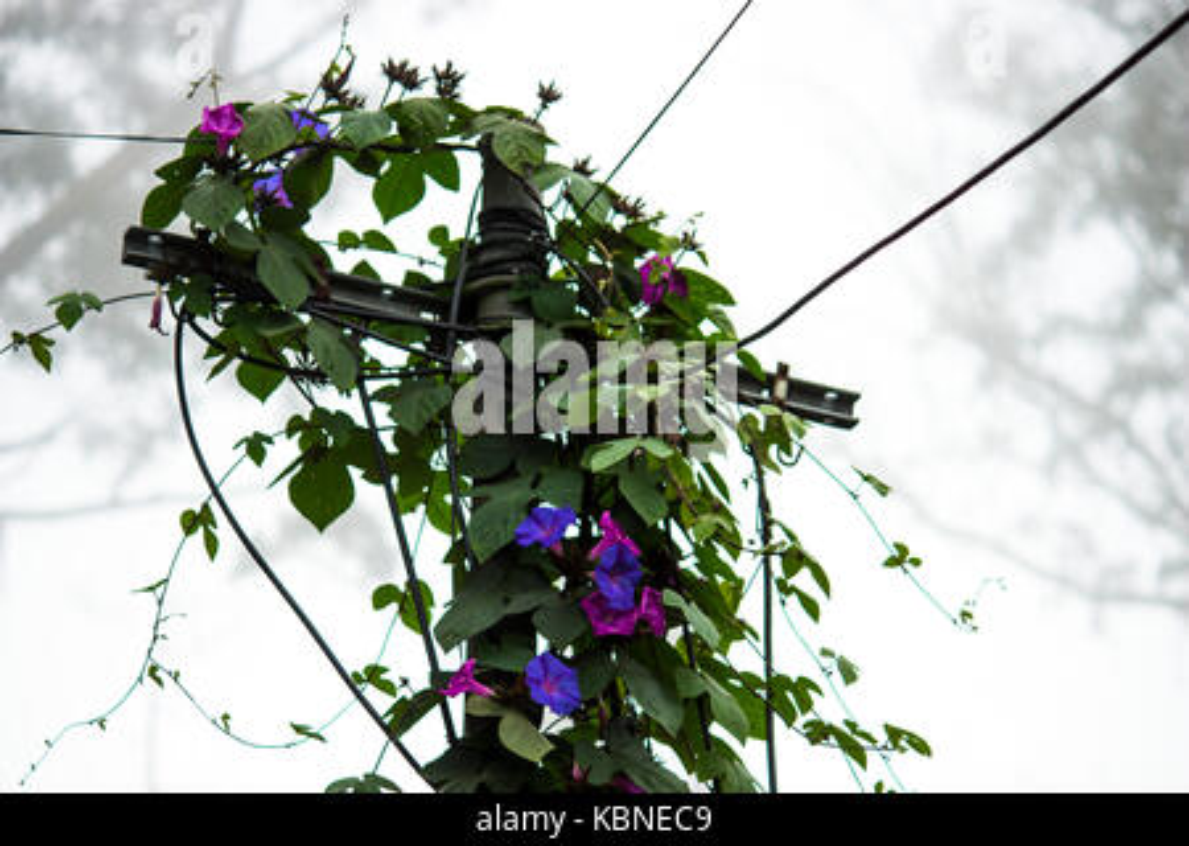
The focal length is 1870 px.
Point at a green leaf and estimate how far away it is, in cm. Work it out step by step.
Pixel: (321, 490)
Edge pixels: (318, 530), (326, 458)
Size in pixels = sqrt((326 - 318)^2 + (530 - 458)^2) = 72 px
Physical size ≈ 9.3 cm
Distance = focal length * physical size / size in pixels = 1870 * 9.3 / 72 = 241.5 cm
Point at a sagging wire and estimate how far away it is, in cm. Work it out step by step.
Pixel: (265, 564)
Edge pixels: (175, 331), (424, 775)
Size in pixels = sqrt((424 - 175)^2 + (775 - 331)^2) = 509 px
Physical size ≈ 59.8 cm
Distance = focal length * physical size / size in pixels = 1870 * 59.8 / 509 = 219.7 cm
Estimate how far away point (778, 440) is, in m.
2.271
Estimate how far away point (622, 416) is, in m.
2.186
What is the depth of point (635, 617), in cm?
211.3
